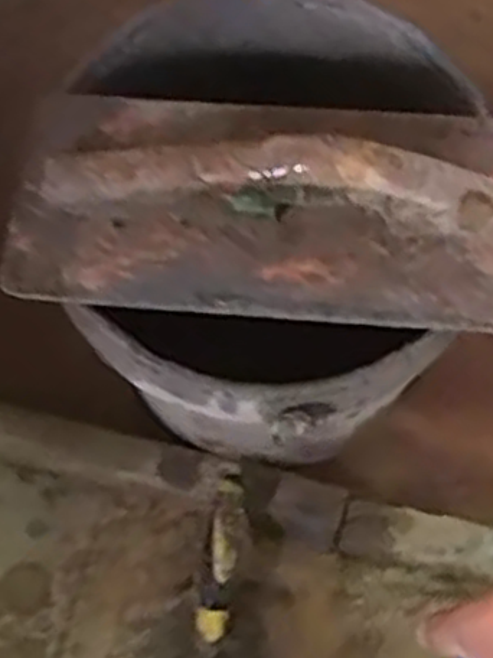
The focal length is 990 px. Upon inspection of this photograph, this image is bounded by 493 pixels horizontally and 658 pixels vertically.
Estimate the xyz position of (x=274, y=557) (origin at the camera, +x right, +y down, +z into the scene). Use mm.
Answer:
(25, 194, 859)

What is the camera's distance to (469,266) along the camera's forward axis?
597 mm

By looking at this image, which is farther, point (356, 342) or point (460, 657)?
point (356, 342)

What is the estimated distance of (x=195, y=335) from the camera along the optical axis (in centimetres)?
59.5

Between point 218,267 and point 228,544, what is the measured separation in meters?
0.27

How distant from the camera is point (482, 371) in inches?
36.57

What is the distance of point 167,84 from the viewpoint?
0.80m

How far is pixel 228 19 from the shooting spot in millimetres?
711

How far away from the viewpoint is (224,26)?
2.350 ft

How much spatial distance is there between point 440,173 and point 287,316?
0.407ft

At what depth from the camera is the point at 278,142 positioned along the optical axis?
565 mm

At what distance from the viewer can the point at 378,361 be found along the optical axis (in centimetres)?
59.3

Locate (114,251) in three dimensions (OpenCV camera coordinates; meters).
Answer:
(-0.081, -0.048, 0.611)

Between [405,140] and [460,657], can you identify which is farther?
[405,140]

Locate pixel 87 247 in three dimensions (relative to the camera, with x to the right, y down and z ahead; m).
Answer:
(-0.098, -0.051, 0.611)

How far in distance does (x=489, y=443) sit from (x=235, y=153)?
0.46 metres

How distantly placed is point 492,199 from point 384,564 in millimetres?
391

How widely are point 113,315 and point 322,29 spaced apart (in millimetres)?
282

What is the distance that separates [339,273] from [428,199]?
0.07 m

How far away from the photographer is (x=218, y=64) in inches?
31.57
